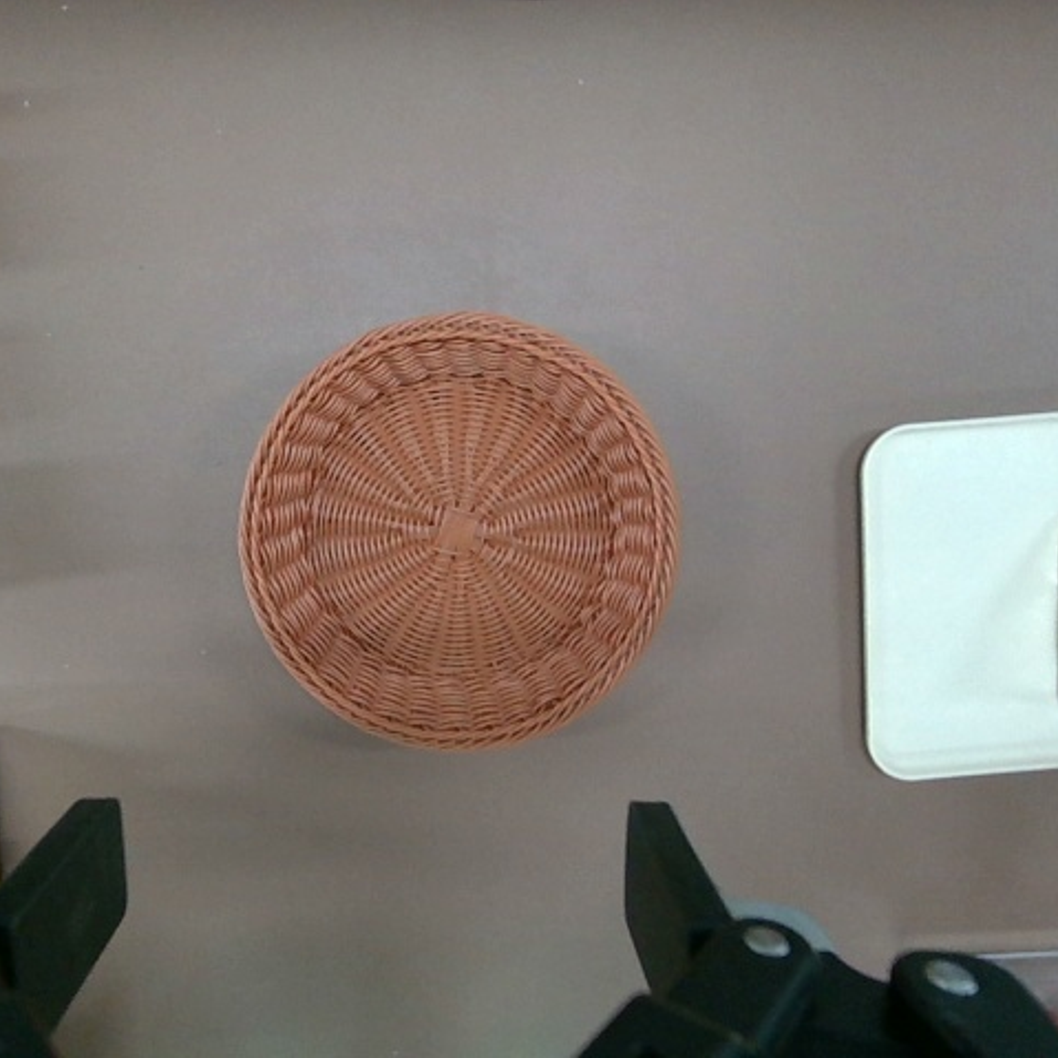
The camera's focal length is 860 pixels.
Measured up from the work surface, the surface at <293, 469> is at 1.3 in.
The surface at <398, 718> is 1.8 in above the work surface.
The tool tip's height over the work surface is 18.4 in.
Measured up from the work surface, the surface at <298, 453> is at 1.4 in.
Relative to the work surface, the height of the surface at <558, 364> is 2.1 in.
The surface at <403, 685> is 1.0 in above the work surface.
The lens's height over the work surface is 24.5 in.
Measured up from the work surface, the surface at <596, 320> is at 0.0 in.
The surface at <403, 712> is 1.7 in above the work surface.
